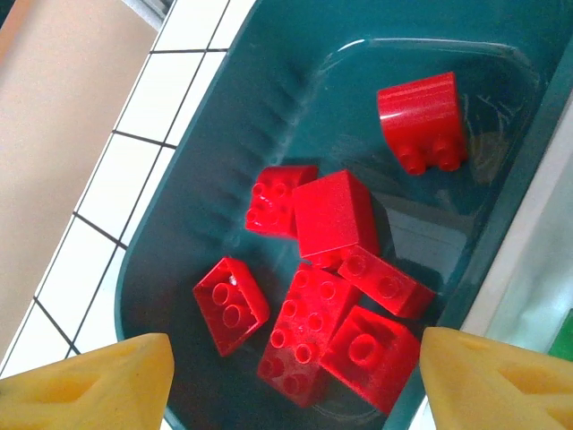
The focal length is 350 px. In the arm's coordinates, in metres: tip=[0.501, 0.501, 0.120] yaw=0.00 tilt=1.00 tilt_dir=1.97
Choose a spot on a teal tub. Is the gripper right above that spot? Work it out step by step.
Teal tub: at (207, 170)
Spot straight below the gripper: (374, 358)
Offset right in the picture: about -0.083 m
Offset up in the picture: about 0.106 m
Picture right, in the arm's axes = (cos(yaw), sin(yaw)) = (cos(0.00), sin(0.00)) = (1.000, 0.000)
Picture up, in the arm's axes = (-sin(yaw), cos(yaw)) = (0.000, 1.000)
Move = offset right * picture right + offset up * picture up = -0.083 * (1.000, 0.000) + 0.106 * (0.000, 1.000) = (-0.083, 0.106) m
Goal = tip + move = (0.501, 0.501) + (-0.083, 0.106) = (0.418, 0.607) m
Length of the move = sqrt((-0.083)^2 + 0.106^2) = 0.135 m
Lined up (within 0.02 m)? 0.135 >= 0.02, so no
